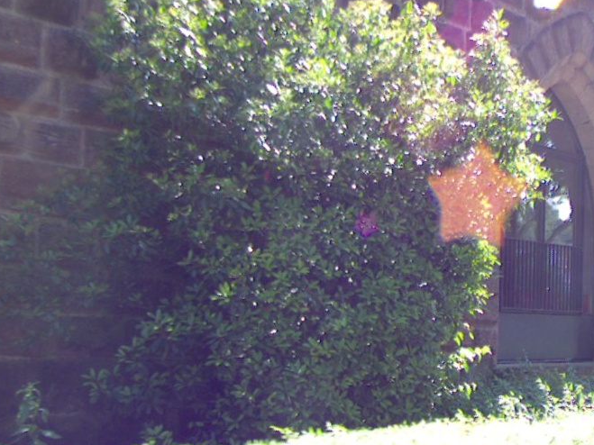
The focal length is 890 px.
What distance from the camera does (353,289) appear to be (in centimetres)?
735

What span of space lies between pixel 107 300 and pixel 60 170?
120 cm

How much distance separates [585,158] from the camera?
1480 cm

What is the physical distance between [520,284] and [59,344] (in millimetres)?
7745

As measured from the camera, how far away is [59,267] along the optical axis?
26.1 feet

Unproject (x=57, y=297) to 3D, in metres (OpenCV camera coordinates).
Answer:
(-1.89, 0.58, 7.03)

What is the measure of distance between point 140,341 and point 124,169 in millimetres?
2144

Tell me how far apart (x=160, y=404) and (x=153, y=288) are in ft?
5.54

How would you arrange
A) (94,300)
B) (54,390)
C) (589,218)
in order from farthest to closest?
(589,218)
(54,390)
(94,300)

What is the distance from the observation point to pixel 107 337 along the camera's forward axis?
8.17 m

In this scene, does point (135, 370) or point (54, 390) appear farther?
point (54, 390)

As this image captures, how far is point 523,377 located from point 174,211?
18.3 ft

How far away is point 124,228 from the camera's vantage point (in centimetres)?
834

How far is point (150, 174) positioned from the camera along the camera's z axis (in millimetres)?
8595

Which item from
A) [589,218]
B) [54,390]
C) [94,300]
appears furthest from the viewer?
[589,218]

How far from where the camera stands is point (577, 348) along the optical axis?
47.3 feet

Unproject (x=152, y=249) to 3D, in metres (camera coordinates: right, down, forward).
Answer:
(-1.34, 0.25, 8.32)

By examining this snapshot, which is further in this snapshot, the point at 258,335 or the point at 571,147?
the point at 571,147

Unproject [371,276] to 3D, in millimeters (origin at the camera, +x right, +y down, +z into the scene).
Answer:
(630, 452, 7550)

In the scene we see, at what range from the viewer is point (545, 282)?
45.7 ft

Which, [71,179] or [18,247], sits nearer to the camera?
[18,247]

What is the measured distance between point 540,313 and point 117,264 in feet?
25.4

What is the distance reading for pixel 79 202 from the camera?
7.91 m
